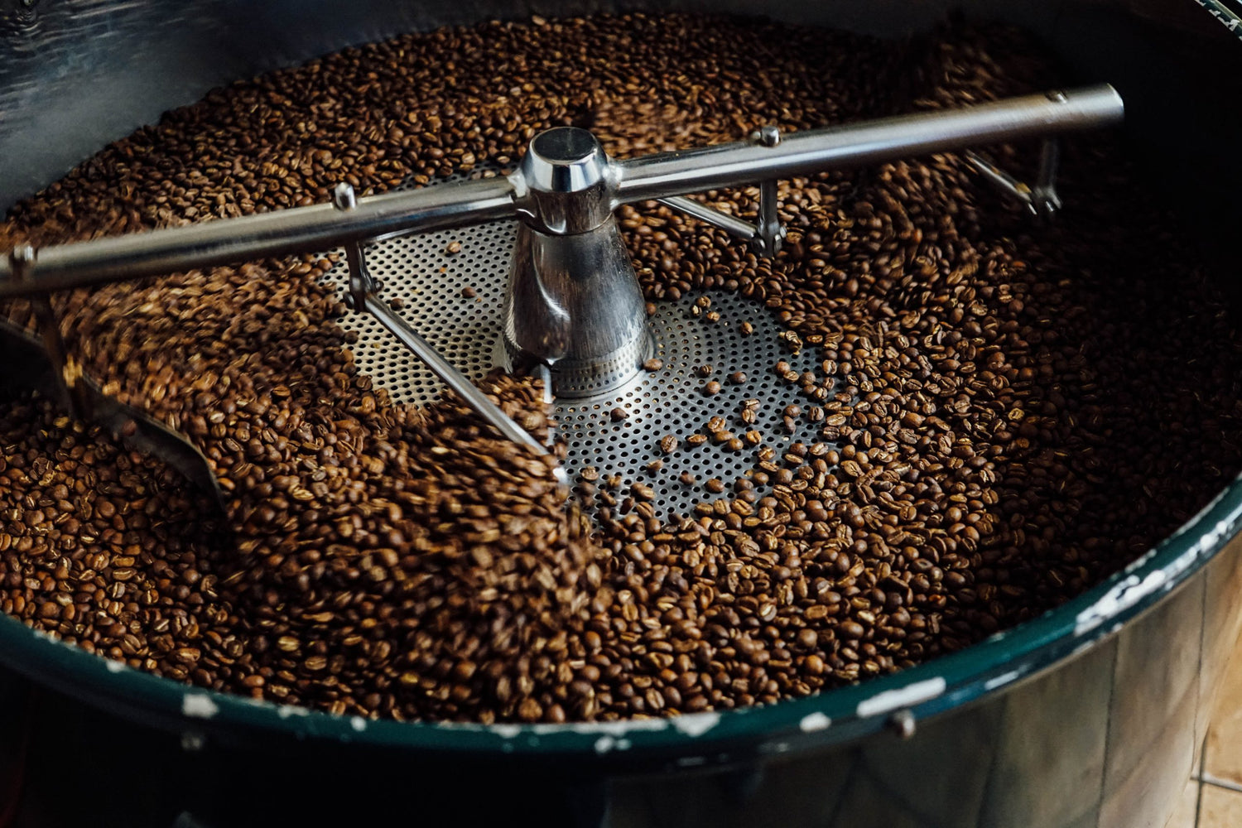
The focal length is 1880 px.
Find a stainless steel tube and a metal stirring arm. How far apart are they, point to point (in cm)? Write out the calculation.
Stainless steel tube: pixel (867, 144), depth ≈ 104.7 cm
Metal stirring arm: pixel (416, 342), depth ≈ 105.3 cm
Gap in the image plane ≈ 27.4 cm
Depth gap = 105.3 - 104.7 = 0.6 cm
Distance = √(gap in the image plane² + depth gap²) = √(27.4² + 0.6²) = 27.4 cm
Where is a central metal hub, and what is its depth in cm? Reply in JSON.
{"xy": [573, 273], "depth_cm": 107.8}
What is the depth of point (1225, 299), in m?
1.13
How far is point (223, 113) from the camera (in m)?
1.32
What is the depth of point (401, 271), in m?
1.22
